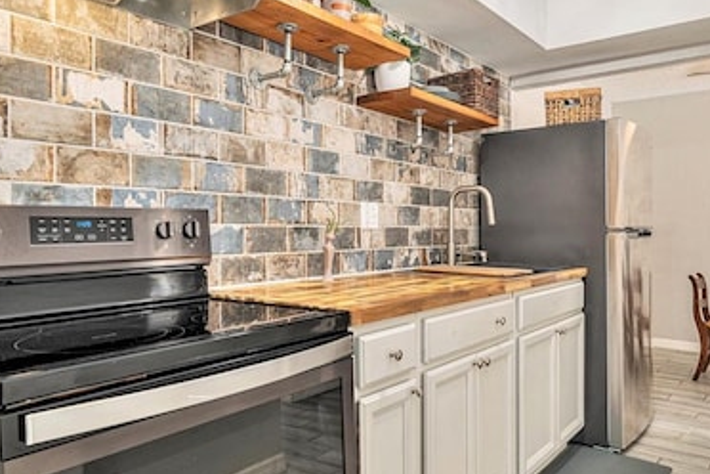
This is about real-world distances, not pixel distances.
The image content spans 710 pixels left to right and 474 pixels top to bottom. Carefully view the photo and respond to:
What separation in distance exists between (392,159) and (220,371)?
5.59 feet

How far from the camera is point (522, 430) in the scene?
86.9 inches

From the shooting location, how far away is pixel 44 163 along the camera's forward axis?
56.2 inches

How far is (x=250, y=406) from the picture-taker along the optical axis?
45.9 inches

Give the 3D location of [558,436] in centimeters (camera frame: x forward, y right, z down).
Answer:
(253, 90, 88)

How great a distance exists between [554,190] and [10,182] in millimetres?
2498

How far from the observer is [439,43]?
9.73 feet

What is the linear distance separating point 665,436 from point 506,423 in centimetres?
153

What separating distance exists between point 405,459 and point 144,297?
0.84m

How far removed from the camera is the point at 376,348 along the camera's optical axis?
150cm

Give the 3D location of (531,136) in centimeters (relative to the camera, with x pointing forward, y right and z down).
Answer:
(311, 97, -55)

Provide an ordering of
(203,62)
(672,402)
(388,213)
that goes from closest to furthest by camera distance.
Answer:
(203,62), (388,213), (672,402)

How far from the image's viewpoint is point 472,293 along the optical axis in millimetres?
1885

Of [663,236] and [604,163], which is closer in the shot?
[604,163]

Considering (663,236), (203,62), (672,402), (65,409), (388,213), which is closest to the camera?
(65,409)

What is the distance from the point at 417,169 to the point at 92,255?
171 centimetres

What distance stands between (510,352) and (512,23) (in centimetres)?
159

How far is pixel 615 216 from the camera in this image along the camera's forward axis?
2.83 metres

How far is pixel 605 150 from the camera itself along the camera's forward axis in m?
2.83

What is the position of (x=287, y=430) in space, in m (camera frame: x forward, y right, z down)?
(1.27, -0.15, 0.42)

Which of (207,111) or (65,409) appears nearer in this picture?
(65,409)

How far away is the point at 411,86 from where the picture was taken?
91.3 inches

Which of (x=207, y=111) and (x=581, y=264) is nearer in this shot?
(x=207, y=111)
